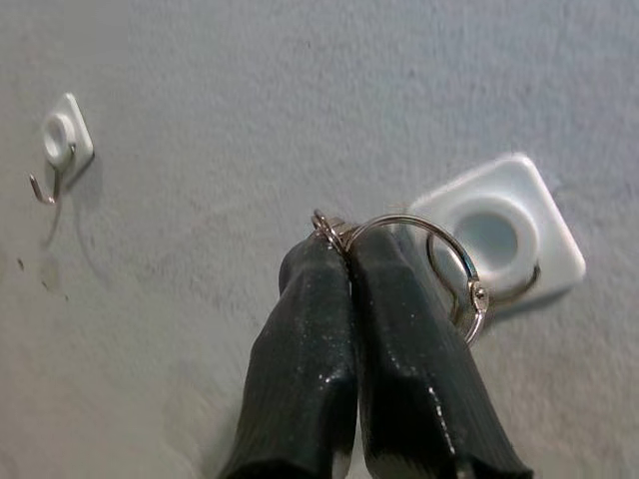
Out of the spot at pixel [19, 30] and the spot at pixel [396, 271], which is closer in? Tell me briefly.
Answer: Closer: the spot at pixel [396, 271]
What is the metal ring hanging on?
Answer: The hook on the right
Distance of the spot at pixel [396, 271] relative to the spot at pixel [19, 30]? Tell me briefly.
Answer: About 0.272 m.
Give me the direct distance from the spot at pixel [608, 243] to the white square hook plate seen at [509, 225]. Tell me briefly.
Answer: Around 0.022 m.
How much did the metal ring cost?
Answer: Can't tell from the photo
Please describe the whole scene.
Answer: Two dark gripper fingers reach up from the bottom of the view toward a plain grey surface. Two white square plates with metal hooks are fixed to it, one on the left and one on the right. A hinged metal ring with small links attached is at the fingertips, looped by the right-hand hook.
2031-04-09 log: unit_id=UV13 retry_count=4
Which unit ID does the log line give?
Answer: UV13
